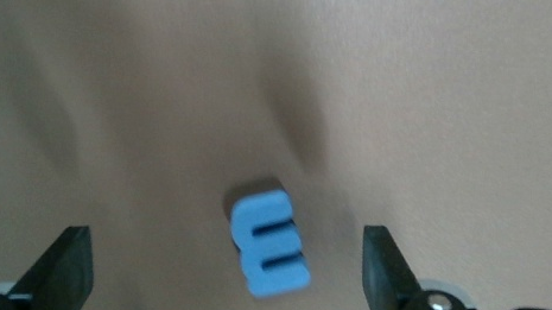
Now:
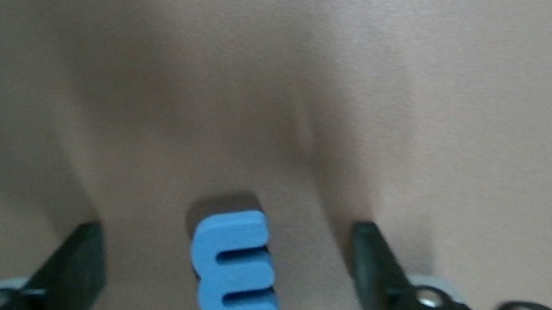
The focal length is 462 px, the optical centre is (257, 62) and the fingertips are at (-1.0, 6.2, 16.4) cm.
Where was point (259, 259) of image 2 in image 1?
[287, 230]
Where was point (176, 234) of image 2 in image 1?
[216, 217]
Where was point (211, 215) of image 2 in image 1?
[244, 198]
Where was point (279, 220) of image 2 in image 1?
[300, 196]
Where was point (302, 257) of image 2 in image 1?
[322, 224]
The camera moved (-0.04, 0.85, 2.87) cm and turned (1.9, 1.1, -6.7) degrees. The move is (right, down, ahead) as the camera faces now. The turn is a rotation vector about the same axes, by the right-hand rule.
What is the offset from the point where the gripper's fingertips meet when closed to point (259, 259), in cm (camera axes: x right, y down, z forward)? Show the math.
In image 1: (287, 230)
Lens distortion: small
Corrected for the turn = (287, 230) rotated by (-1.9, -1.1, 6.7) degrees = (258, 249)
Parallax in y = 249 - 259 = -10 px
Pixels from centre = 249 - 62 = 187 px
Depth = (focal length * move down - pixels from centre * move ahead) / parallax = (462 * 0.85 - 187 * 2.87) / (-10) = (392.7 - 536.69) / (-10) = -143.99 / (-10) = 14.4 cm
Right of the camera = (x - centre x) * depth / focal length = (259 - 257) * 14.4 / 462 = 0.1 cm
Down from the camera = (y - centre y) * depth / focal length = (259 - 62) * 14.4 / 462 = 6.1 cm
Offset = (right, down, depth) - fingertips = (0.1, 6.1, 14.4) - (-1.0, 6.2, 16.4) = (1.1, -0.1, -2.0) cm
Would the fingertips close on that exact spot? yes
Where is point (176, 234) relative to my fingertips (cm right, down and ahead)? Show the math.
In image 1: (216, 217)
Lens distortion: small
Corrected for the turn = (216, 217) rotated by (-1.9, -1.1, 6.7) degrees = (188, 228)
Parallax in x = 188 - 176 = 12 px
Pixels from centre = 188 - 257 = -69 px
Depth = (focal length * move right - pixels from centre * move ahead) / parallax = (462 * (-0.04) - (-69) * 2.87) / 12 = (-18.48 - (-198.03)) / 12 = 179.55 / 12 = 15.0 cm
Right of the camera = (x - centre x) * depth / focal length = (176 - 257) * 15.0 / 462 = -2.6 cm
Down from the camera = (y - centre y) * depth / focal length = (234 - 62) * 15.0 / 462 = 5.6 cm
Offset = (right, down, depth) - fingertips = (-2.6, 5.6, 15.0) - (-1.0, 6.2, 16.4) = (-1.6, -0.6, -1.4) cm
Would the fingertips close on that exact spot? yes
